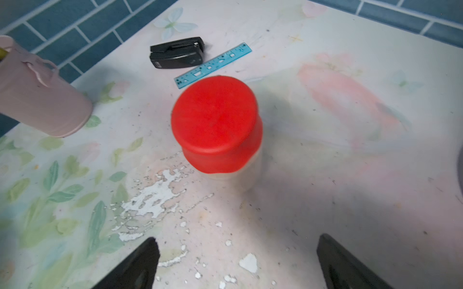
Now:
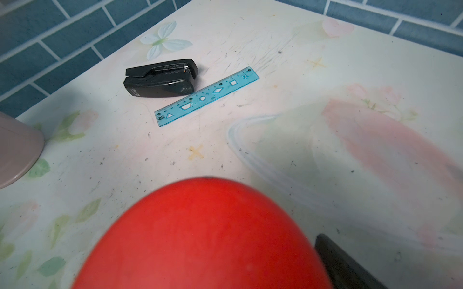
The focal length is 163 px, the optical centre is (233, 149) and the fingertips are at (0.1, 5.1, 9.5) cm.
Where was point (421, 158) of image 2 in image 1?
[360, 99]
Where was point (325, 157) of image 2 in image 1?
[297, 102]
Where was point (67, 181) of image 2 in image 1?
[116, 128]
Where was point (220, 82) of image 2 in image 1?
[222, 55]
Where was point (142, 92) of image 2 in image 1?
[163, 64]
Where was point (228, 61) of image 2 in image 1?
[227, 38]
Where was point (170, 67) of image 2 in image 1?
[184, 43]
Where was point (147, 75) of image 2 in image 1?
[167, 50]
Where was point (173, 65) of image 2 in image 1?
[185, 42]
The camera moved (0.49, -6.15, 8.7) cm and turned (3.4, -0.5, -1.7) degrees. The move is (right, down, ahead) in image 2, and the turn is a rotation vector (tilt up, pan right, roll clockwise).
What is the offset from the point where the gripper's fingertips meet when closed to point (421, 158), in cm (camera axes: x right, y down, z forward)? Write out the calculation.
Match in image 1: (360, 99)
Lens distortion: small
With the camera's turn undone = (360, 99) rotated by (-3.4, 0.5, 1.7) degrees = (362, 113)
Parallax in x = 362 - 421 = -59 px
Pixels from centre = 362 - 233 = 129 px
Depth = (focal length * move right - pixels from centre * move ahead) / parallax = (163 * 0.49 - 129 * 8.7) / (-59) = (79.87 - 1122.3) / (-59) = -1042.43 / (-59) = 17.7 cm
Right of the camera: about 20.4 cm
Down from the camera: about 0.8 cm
From the fingertips = (right, down, depth) - fingertips = (20.4, 0.8, 17.7) - (0.1, 5.1, 9.5) = (20.3, -4.3, 8.2) cm
Would the fingertips close on that exact spot? no
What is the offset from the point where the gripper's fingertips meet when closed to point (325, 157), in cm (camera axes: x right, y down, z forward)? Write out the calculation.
Match in image 1: (297, 102)
Lens distortion: small, but non-square pixels can throw off triangulation
Depth by eye: about 18.4 cm
Right of the camera = (x - centre x) * depth / focal length = (325 - 233) * 18.4 / 163 = 10.4 cm
Down from the camera = (y - centre y) * depth / focal length = (157 - 149) * 18.4 / 163 = 0.9 cm
From the fingertips = (right, down, depth) - fingertips = (10.4, 0.9, 18.4) - (0.1, 5.1, 9.5) = (10.3, -4.2, 8.9) cm
Would the fingertips close on that exact spot? no
